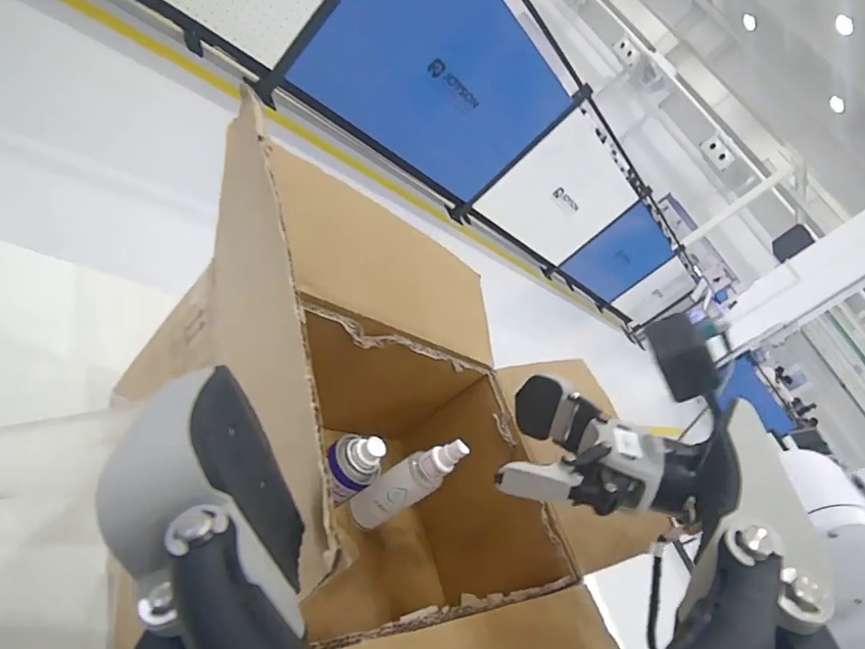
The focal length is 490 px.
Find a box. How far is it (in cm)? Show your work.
Pixel: (343, 320)
Opposite edges: (192, 289), (612, 642)
Size in the image = √((612 − 192)² + (642 − 289)²) = 549 px
True size ≈ 41.7 cm
Distance from the camera = focal length × true size ÷ size in the image = 490 × 41.7 ÷ 549 = 37.2 cm
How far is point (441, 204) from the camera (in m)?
3.12
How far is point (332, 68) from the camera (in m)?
2.17
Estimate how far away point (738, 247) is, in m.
6.83
